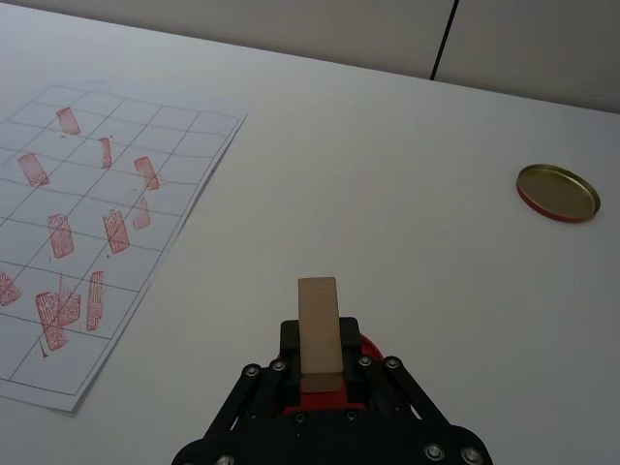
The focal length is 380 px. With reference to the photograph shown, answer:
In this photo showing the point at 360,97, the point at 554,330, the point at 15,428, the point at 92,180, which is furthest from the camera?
the point at 360,97

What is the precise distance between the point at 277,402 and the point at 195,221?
0.562 ft

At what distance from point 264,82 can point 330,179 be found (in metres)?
0.151

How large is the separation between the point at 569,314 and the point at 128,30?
1.712ft

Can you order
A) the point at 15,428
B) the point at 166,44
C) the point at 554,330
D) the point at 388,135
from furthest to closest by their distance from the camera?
1. the point at 166,44
2. the point at 388,135
3. the point at 554,330
4. the point at 15,428

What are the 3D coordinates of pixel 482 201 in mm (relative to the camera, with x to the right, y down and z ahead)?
(142, -25, 308)

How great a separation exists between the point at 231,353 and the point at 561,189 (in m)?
0.293

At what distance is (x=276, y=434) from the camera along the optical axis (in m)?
0.109

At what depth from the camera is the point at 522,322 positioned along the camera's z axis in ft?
0.811

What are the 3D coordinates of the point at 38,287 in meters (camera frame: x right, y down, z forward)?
(-0.170, 0.034, 0.238)

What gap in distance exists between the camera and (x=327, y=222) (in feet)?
0.943

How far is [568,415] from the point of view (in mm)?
213

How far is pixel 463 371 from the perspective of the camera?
224mm

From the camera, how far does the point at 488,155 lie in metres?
0.342

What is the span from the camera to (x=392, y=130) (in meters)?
0.356

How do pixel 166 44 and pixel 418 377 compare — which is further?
pixel 166 44

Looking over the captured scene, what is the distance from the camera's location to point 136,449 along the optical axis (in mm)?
187

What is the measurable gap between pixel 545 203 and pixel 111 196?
0.342 metres

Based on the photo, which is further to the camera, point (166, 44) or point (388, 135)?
point (166, 44)

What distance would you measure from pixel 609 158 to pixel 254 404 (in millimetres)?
389

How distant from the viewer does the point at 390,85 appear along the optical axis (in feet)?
1.321

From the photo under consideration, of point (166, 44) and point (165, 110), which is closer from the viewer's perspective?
point (165, 110)

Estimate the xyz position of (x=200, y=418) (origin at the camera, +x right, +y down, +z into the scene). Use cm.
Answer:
(-5.7, 9.8, 19.9)
